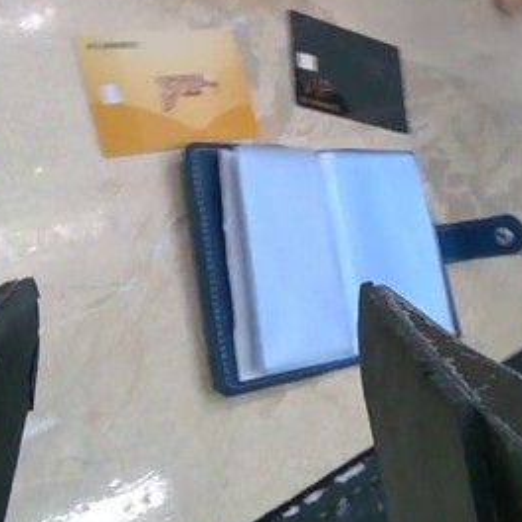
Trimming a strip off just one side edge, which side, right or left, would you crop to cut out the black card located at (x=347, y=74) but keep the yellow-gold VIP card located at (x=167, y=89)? Right
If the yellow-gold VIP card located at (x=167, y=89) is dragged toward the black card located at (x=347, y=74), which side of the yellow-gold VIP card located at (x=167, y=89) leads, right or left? Right
